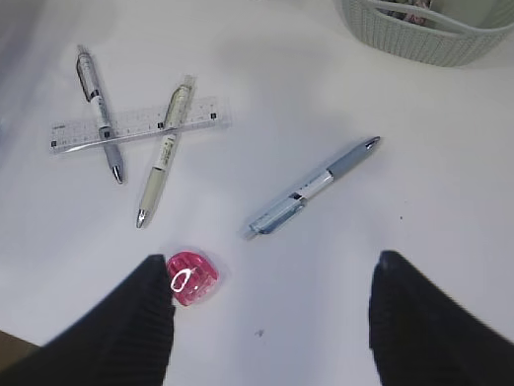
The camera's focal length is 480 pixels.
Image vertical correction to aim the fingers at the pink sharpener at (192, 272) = Down.
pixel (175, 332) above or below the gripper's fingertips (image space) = Below.
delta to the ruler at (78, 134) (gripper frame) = Left 0.171 m / down 0.090 m / forward 0.331 m.
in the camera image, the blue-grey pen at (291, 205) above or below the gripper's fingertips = Above.
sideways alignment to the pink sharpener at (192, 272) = Left 0.058 m.
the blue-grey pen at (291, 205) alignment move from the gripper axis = Right 0.025 m / down 0.131 m.
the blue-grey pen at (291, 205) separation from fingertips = 0.294 m.
